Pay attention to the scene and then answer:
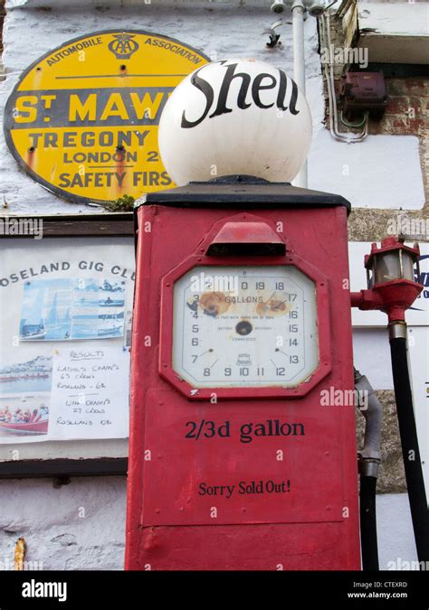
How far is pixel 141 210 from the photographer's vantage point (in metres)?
2.06

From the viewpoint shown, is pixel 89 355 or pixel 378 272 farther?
pixel 89 355

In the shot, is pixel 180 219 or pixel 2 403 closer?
pixel 180 219

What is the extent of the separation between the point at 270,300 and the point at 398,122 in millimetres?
2299

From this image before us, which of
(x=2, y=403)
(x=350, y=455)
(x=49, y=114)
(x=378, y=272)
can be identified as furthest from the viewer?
(x=49, y=114)

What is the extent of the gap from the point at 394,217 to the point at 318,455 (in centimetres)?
208

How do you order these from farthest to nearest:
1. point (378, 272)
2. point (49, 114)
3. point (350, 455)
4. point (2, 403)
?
point (49, 114), point (2, 403), point (378, 272), point (350, 455)

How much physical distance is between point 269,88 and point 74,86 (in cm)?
201

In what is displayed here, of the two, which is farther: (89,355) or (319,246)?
(89,355)

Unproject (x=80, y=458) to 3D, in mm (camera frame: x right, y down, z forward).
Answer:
(-612, 700, 3170)

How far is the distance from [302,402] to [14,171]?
2.48 m

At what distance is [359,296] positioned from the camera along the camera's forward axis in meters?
2.20

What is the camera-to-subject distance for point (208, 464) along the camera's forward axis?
182 centimetres

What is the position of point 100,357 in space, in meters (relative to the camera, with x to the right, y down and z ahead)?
(-0.55, 0.25, 3.32)

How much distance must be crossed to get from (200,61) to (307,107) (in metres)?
1.75

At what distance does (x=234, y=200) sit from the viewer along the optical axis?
204 centimetres

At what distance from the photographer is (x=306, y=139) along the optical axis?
233cm

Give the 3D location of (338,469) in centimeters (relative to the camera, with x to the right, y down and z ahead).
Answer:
(33, 44, 184)

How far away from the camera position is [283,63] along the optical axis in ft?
12.9

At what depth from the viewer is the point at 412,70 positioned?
3959mm

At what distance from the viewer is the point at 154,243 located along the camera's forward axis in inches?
79.4

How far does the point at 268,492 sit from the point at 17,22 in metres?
3.38

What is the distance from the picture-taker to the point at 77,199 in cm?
366
